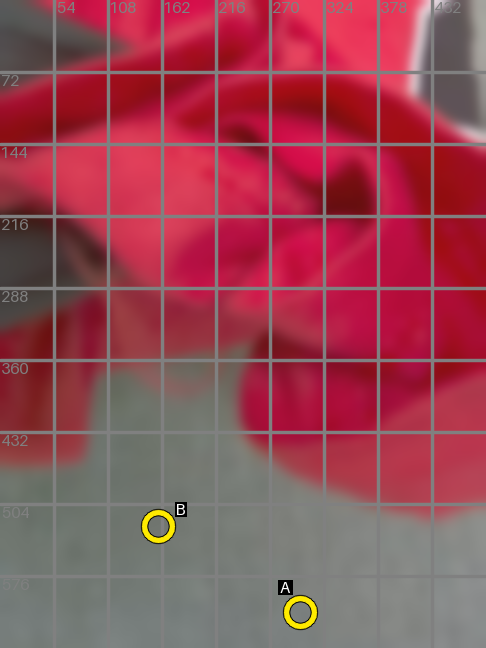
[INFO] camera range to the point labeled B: 15 cm
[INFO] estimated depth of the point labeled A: 15 cm
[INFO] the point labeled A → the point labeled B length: 4 cm
